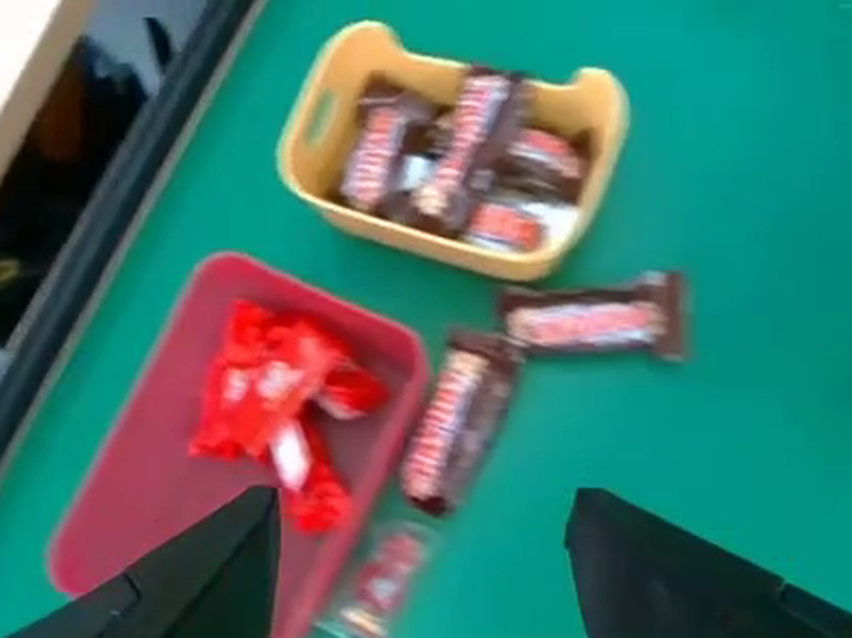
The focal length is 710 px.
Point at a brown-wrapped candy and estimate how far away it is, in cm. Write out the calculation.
Position in the image: (630, 316)
Edges: (502, 316), (687, 316)
Apparent span = 687 - 502 = 185 px
True span ≈ 8.9 cm
Distance = focal length * true span / apparent span = 710 * 8.9 / 185 = 34.2 cm
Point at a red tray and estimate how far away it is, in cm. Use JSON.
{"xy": [127, 514], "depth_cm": 38.5}
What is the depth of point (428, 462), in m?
0.352
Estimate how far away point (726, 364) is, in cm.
34.9
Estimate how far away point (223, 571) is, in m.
0.077
